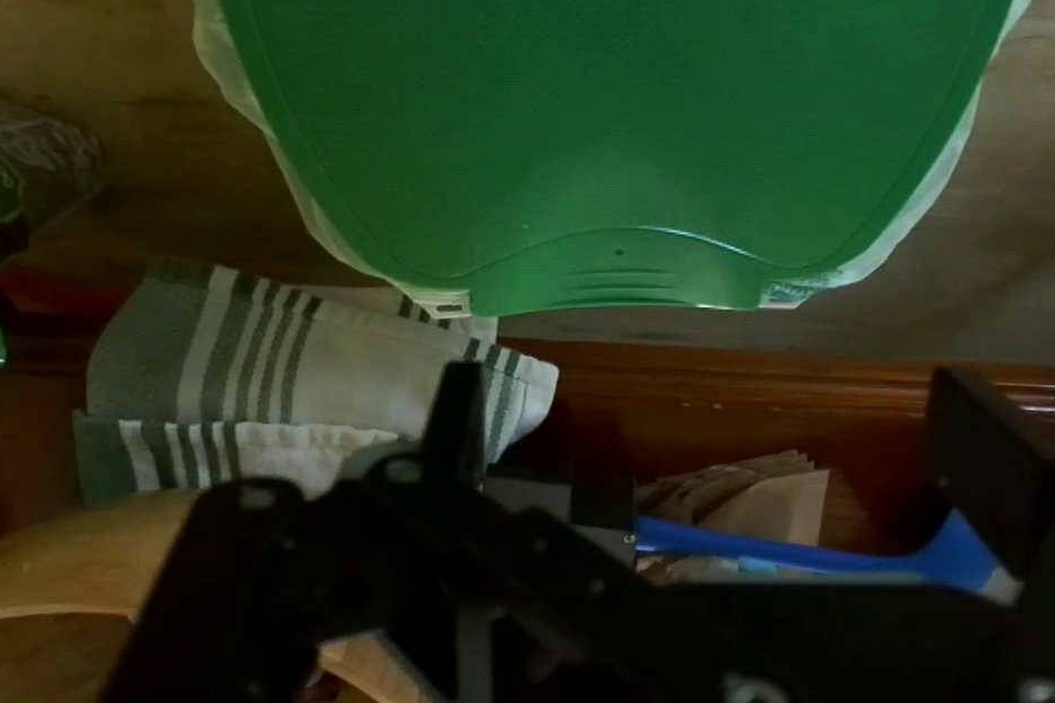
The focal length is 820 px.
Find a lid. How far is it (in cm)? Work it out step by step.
Position in the image: (612, 100)
Opposite edges: (260, 105), (965, 105)
Size in pixels = 965 - 260 = 705 px
Actual size ≈ 24.6 cm
Depth = focal length × actual size / size in pixels = 820 × 24.6 / 705 = 28.6 cm
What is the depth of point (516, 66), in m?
0.278
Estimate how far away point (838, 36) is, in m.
0.279
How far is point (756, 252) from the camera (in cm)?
31.3
